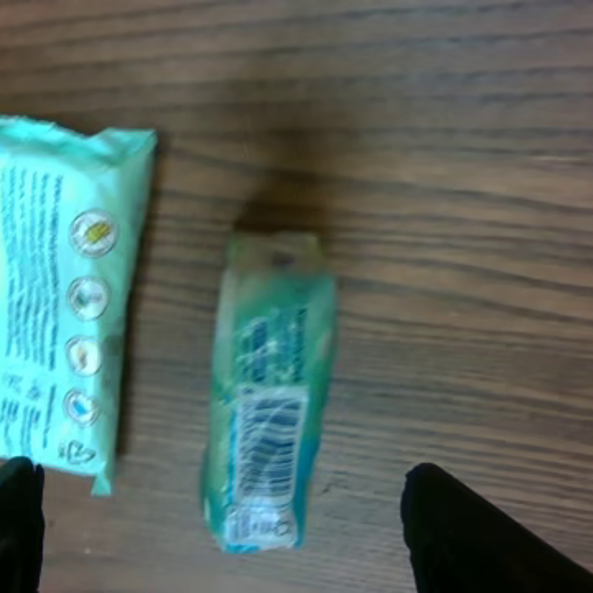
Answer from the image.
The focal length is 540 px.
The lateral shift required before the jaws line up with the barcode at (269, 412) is 7 mm to the right.
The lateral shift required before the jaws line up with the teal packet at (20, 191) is 59 mm to the left.
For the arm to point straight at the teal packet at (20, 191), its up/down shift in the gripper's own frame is 37 mm up.
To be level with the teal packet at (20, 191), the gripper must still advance 70 mm.
